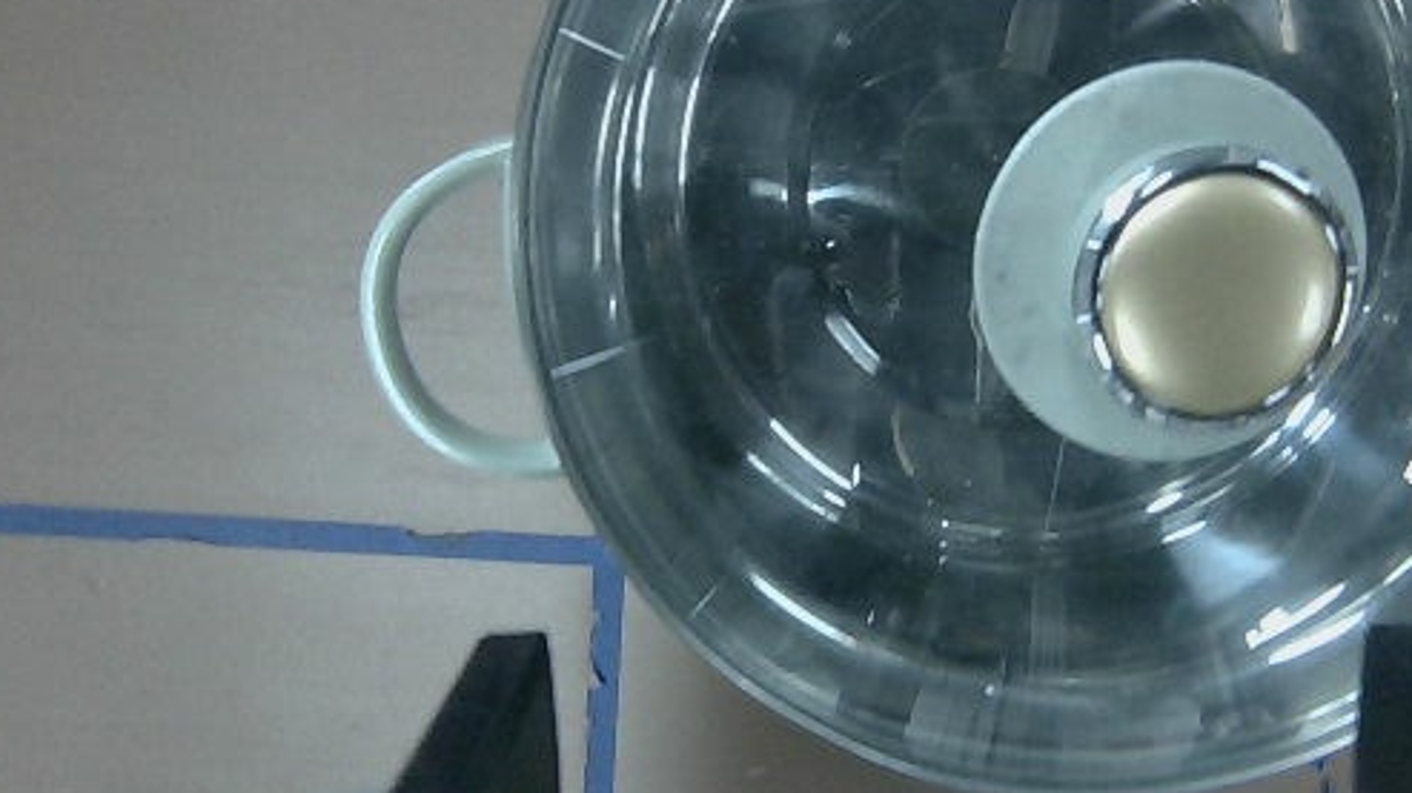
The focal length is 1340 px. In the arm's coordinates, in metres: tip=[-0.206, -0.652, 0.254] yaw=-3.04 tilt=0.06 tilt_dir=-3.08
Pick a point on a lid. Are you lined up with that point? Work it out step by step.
Lid: at (1124, 190)
Going straight down, the gripper lands at: (871, 333)
Offset right in the picture ≈ 0.032 m
Offset up in the picture ≈ 0.051 m
Picture right, in the arm's axes = (cos(yaw), sin(yaw)) = (cos(-3.04), sin(-3.04)) = (-0.995, -0.101)
Picture up, in the arm's axes = (-sin(yaw), cos(yaw)) = (0.101, -0.995)
Move = offset right × picture right + offset up × picture up = 0.032 × (-0.995, -0.101) + 0.051 × (0.101, -0.995) = (-0.027, -0.054) m
Goal = tip + move = (-0.206, -0.652) + (-0.027, -0.054) = (-0.233, -0.706) m
Distance to move = √((-0.027)² + (-0.054)²) = 0.060 m
Lined up (within 0.02 m)? 0.060 ≥ 0.02, so no
